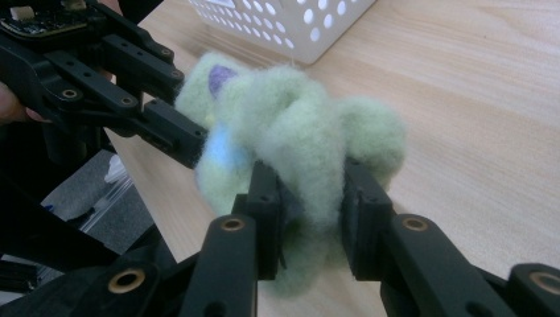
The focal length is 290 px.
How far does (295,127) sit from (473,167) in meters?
0.113

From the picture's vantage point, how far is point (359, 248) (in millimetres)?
74

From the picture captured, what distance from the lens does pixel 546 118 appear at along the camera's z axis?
140 mm

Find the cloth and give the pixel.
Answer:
(297,141)

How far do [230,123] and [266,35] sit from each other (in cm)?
17.0

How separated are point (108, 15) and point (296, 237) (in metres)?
0.172

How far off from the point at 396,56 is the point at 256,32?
117 mm

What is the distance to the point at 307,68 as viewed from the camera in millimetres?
230

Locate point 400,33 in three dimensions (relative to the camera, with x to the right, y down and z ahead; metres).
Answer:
(0.088, -0.090, 0.207)

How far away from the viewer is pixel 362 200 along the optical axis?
2.85 inches

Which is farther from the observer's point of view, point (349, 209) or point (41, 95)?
point (41, 95)

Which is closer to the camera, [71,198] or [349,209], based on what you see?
[349,209]

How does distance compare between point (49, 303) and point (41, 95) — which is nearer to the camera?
point (41, 95)

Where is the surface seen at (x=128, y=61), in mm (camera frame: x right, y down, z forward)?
(-85, -55, 162)

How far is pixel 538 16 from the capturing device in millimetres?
169

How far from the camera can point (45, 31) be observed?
142 mm

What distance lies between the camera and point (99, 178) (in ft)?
4.488

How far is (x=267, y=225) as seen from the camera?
7.2 cm
